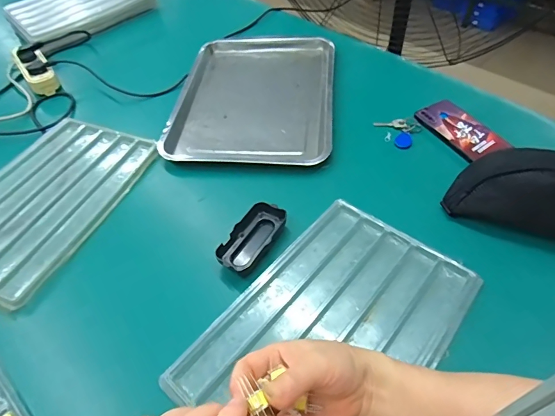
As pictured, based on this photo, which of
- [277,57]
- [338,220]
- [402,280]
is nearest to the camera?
[402,280]

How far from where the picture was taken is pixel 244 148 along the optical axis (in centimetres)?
64.5

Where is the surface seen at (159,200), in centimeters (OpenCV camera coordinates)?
(-18.6, -1.2, 60.3)

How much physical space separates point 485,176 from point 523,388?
27.6cm

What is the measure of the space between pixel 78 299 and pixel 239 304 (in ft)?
0.80

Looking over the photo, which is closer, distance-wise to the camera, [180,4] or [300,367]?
[300,367]

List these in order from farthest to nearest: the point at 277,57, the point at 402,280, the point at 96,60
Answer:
the point at 96,60, the point at 277,57, the point at 402,280

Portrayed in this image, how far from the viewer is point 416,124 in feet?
2.12

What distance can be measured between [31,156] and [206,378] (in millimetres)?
511

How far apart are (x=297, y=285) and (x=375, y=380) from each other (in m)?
0.19

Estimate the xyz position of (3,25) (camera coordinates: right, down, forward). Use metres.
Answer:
(-0.742, -0.493, 1.036)

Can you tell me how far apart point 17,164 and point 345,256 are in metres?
0.57

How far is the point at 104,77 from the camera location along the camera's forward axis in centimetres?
93.7

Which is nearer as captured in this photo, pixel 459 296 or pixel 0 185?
pixel 459 296

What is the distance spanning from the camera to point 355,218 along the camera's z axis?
20.75 inches

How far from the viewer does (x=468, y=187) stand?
498 millimetres

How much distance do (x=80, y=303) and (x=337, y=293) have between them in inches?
13.91

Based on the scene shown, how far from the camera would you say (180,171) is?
62.1cm

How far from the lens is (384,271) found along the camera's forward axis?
0.48m

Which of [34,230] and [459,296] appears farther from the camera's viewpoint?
[34,230]

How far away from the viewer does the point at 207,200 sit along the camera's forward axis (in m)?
0.62

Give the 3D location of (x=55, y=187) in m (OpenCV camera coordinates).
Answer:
(-0.356, -0.033, 0.613)

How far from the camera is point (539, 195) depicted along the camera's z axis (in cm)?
47.0
